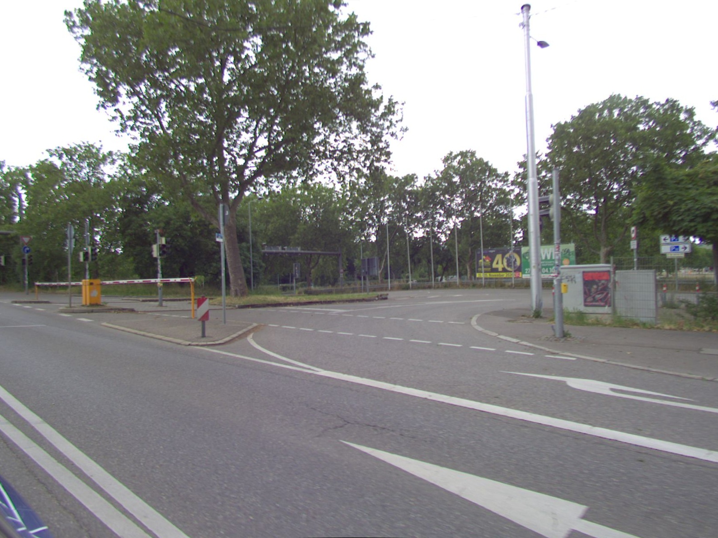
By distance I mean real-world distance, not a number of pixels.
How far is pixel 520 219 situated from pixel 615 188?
32.8ft

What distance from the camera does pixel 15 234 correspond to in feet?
139

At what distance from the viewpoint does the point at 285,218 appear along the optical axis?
58.8m

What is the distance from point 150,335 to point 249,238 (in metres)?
29.6

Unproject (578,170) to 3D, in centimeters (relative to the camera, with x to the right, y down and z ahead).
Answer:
(1785, -777, 3639)

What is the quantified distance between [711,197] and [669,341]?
114 inches

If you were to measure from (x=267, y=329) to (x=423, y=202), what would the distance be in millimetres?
36371

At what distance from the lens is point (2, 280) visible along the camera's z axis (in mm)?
48331

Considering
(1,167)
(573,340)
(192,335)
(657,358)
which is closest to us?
(657,358)

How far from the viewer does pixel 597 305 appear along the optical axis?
37.8 ft

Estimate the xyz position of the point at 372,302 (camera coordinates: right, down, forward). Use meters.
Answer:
(0.67, 1.67, 22.78)

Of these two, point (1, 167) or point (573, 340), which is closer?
point (573, 340)

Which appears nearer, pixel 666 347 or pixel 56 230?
pixel 666 347

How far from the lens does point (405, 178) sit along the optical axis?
50147 mm

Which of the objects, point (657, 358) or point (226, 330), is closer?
point (657, 358)

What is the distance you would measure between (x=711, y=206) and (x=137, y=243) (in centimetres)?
4230

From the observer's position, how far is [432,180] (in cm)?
4689

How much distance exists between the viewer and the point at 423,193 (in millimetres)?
45719

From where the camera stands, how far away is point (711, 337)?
27.1 feet

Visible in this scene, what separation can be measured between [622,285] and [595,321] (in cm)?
125

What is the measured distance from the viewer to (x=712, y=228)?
8.71m

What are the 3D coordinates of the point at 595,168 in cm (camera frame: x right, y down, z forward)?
(1611, -667, 3055)

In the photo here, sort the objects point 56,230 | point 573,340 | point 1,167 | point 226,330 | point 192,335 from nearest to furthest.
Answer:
point 573,340
point 192,335
point 226,330
point 56,230
point 1,167
